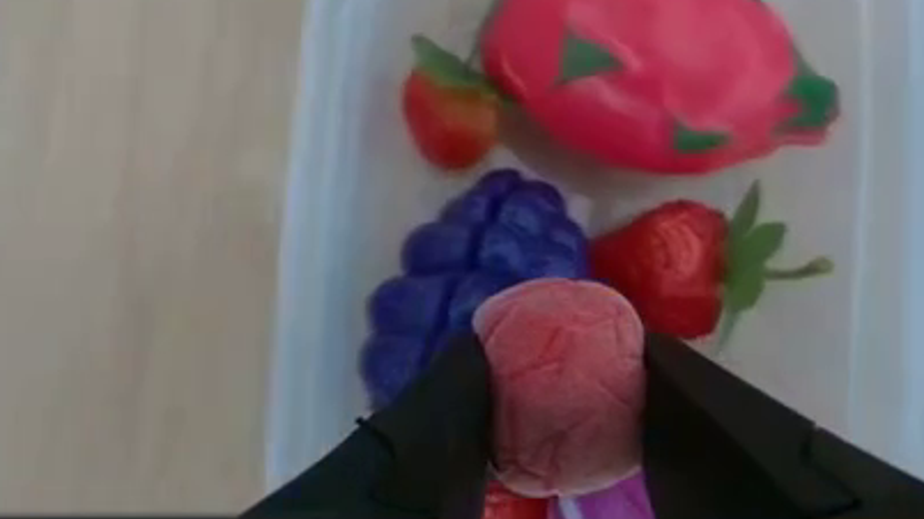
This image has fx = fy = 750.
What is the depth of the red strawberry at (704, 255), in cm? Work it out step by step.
Physical size ≈ 2.8 cm
Edges: (676, 201), (735, 313)
Size in pixels = sqrt((735 - 676)^2 + (313 - 201)^2) = 127 px
Distance from the camera = focal length * physical size / size in pixels = 750 * 2.8 / 127 = 16.5 cm
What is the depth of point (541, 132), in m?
0.181
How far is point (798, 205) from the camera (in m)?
0.193
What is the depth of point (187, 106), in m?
0.183
